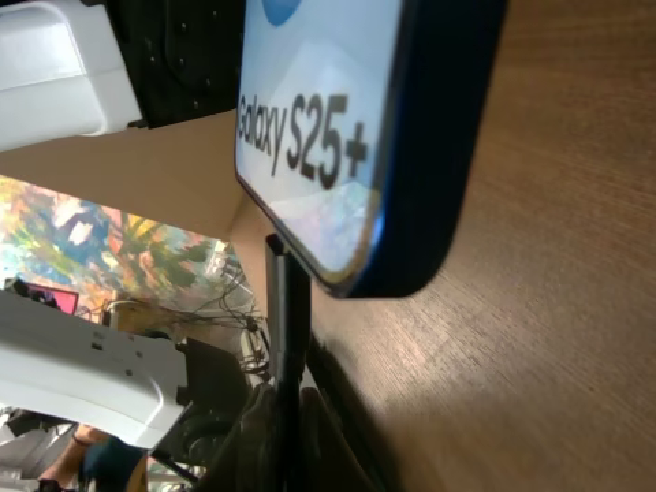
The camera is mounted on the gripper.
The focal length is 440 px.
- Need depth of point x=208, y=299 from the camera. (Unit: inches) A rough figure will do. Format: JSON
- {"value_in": 109}
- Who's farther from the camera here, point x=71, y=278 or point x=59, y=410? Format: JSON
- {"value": "point x=71, y=278"}
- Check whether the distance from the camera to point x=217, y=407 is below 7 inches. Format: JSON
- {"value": false}
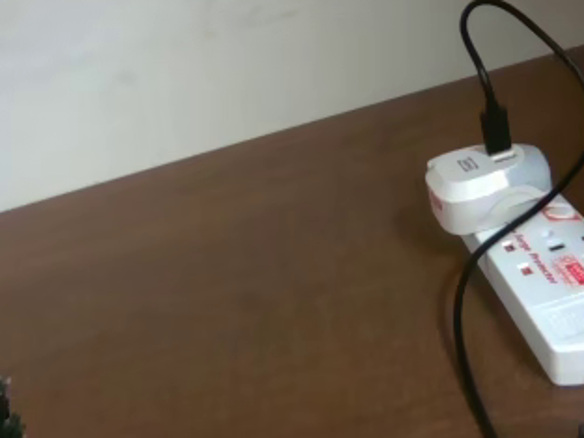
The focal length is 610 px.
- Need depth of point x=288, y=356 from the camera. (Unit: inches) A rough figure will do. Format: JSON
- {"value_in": 14}
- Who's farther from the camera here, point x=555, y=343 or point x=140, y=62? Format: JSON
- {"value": "point x=140, y=62"}
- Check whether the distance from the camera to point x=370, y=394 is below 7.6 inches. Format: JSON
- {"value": false}
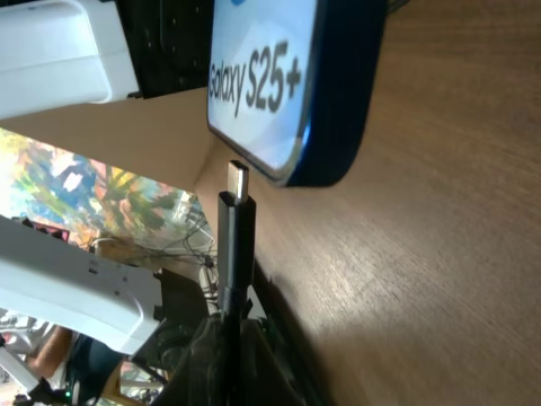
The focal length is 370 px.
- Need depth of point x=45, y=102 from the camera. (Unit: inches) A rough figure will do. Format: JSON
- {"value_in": 8}
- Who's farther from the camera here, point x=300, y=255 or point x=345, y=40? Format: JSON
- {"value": "point x=300, y=255"}
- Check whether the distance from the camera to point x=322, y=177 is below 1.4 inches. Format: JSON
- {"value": false}
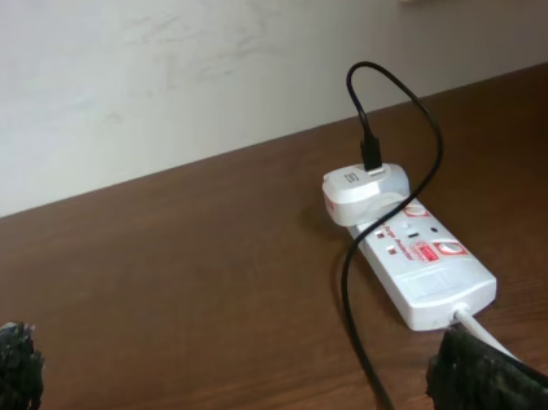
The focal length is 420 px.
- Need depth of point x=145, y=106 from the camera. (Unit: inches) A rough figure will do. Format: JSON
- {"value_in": 22}
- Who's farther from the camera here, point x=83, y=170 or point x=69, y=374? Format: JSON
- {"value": "point x=83, y=170"}
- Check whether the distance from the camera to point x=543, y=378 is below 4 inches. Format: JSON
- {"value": true}
